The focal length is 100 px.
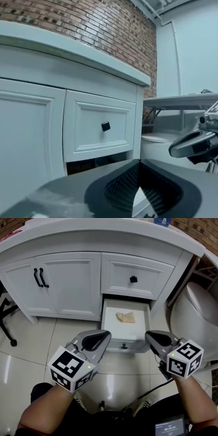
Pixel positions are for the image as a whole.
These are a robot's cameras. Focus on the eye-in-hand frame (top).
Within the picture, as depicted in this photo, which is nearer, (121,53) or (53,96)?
(53,96)

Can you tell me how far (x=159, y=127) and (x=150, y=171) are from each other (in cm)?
113.8

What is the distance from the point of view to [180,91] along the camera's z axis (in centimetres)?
88.5

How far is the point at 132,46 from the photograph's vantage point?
3.224ft

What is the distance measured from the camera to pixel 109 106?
0.364m

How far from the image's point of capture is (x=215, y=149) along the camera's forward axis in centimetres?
12.2

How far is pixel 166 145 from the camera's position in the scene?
0.569 metres

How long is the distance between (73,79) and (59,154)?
234 millimetres

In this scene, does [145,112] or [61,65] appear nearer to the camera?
[61,65]

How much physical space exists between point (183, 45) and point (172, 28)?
420mm

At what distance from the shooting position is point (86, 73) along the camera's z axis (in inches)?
12.67

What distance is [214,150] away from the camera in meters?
0.125

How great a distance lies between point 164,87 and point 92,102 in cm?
109.9

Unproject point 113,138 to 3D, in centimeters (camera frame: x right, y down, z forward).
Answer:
(1.5, 11.9, 37.7)

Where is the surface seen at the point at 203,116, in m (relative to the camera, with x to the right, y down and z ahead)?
(0.229, 0.018, 0.164)

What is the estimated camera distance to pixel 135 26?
1.010m

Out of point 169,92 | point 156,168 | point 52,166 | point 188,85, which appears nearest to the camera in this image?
point 156,168

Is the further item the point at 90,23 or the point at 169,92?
the point at 169,92

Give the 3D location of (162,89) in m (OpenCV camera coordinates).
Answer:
(0.689, -0.255, 1.094)

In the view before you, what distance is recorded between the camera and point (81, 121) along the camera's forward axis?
1.041 feet

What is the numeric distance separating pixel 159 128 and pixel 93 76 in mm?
1040

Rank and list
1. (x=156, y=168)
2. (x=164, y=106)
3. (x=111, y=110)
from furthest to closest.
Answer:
(x=164, y=106), (x=111, y=110), (x=156, y=168)

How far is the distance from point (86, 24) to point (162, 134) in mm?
1251
